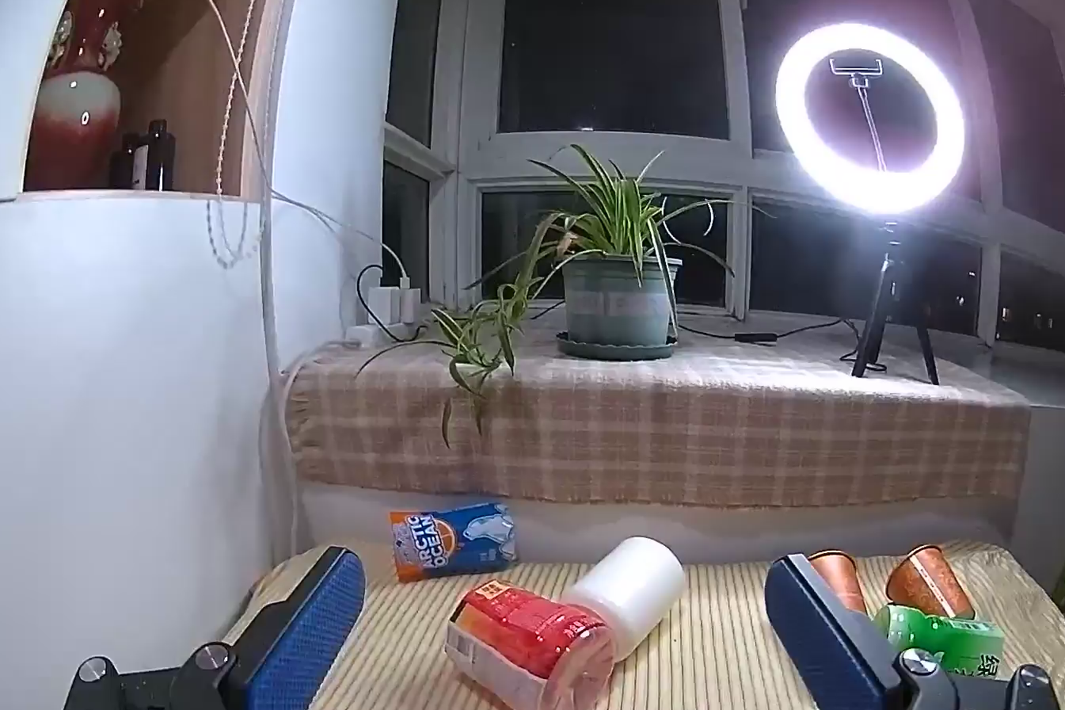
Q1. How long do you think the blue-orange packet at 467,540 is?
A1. 11.6cm.

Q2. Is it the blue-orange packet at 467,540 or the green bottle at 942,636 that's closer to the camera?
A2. The green bottle.

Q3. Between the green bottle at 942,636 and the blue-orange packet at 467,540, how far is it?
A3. 42.3cm.

